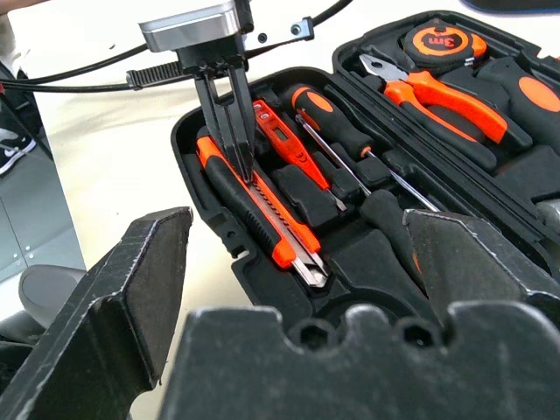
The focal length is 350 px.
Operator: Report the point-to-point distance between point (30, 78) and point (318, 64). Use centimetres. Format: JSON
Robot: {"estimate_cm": 31.1}
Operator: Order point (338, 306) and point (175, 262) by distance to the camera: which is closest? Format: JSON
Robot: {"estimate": "point (175, 262)"}
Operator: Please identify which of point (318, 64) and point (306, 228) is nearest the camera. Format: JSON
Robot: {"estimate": "point (306, 228)"}
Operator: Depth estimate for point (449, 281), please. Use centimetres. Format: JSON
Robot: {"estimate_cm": 7.9}
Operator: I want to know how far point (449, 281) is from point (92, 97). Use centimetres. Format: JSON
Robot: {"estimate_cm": 36.8}
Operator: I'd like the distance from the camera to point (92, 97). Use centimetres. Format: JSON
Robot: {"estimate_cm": 34.4}
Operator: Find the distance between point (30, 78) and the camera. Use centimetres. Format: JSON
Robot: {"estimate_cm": 37.6}
